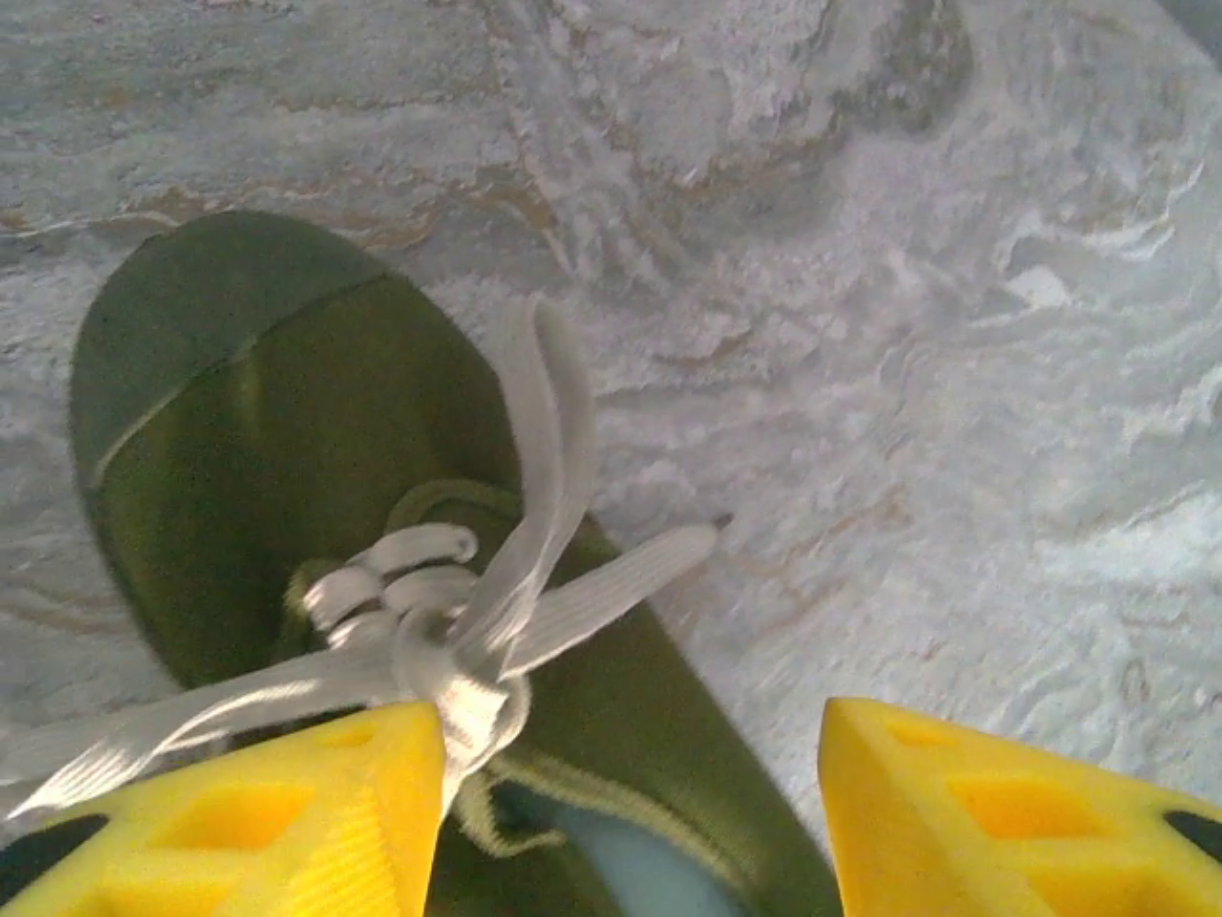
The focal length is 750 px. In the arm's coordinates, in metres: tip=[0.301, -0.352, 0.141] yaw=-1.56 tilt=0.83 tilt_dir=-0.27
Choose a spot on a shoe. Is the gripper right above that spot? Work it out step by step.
Shoe: at (337, 505)
Spot straight below the gripper: (538, 737)
Error right in the picture ~ -0.044 m
Error up in the picture ~ 0.047 m
Picture right, in the arm's axes = (cos(yaw), sin(yaw)) = (cos(-1.56), sin(-1.56)) = (0.011, -1.000)
Picture up, in the arm's axes = (-sin(yaw), cos(yaw)) = (1.000, 0.011)
Move = error right * picture right + error up * picture up = -0.044 * (0.011, -1.000) + 0.047 * (1.000, 0.011) = (0.047, 0.045) m
Target = tip + move = (0.301, -0.352) + (0.047, 0.045) = (0.348, -0.307) m
Length of the move = sqrt(0.047**2 + 0.045**2) = 0.065 m
Lined up (within 0.02 m)? 0.065 >= 0.02, so no
